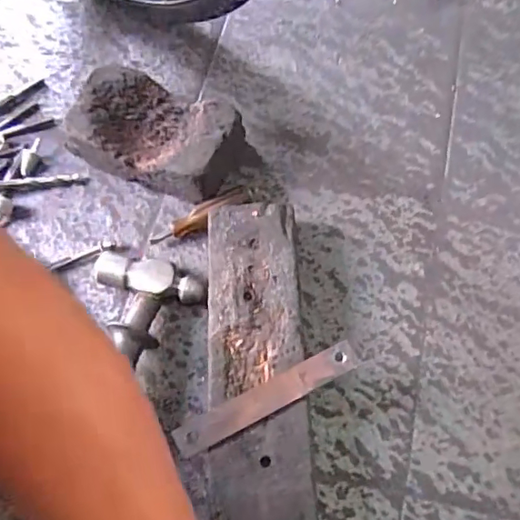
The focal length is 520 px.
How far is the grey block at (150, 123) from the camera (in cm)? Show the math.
Edge pixels: (72, 101), (215, 153)
Actual size ≈ 16.8 cm
Size in the image = sqrt((215 - 72)^2 + (153 - 101)^2) = 152 px
Distance from the camera = focal length * actual size / size in the image = 520 * 16.8 / 152 = 57.5 cm
